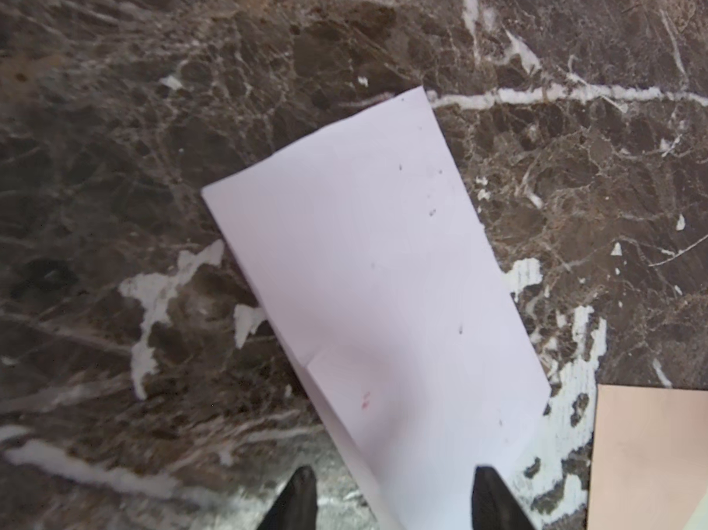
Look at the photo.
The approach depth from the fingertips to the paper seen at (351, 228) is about 4.8cm.
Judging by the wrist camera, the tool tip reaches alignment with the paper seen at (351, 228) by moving up.
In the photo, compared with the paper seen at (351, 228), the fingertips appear lower.
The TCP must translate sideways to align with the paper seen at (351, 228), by 1.1cm left.
